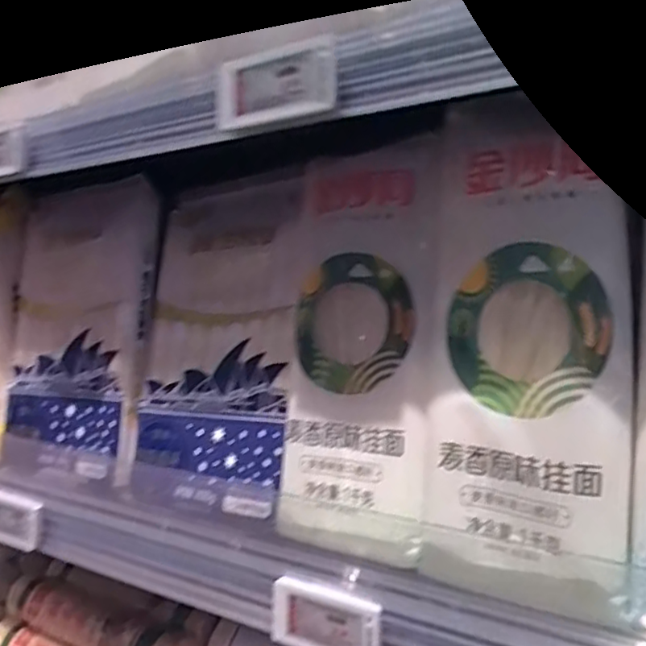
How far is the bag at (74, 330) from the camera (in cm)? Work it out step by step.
Edge pixels: (139, 175), (116, 485)
Actual size ≈ 28.6 cm
Size in the image = √((139 - 116)² + (485 - 175)²) = 311 px
Focal length ≈ 610 px
Depth = focal length × actual size / size in the image = 610 × 28.6 / 311 = 56.1 cm
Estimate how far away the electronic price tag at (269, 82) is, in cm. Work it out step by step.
Edge pixels: (217, 96), (336, 71)
Actual size ≈ 6.0 cm
Size in the image = √((336 - 217)² + (96 - 71)²) = 122 px
Depth = focal length × actual size / size in the image = 610 × 6.0 / 122 = 30.0 cm
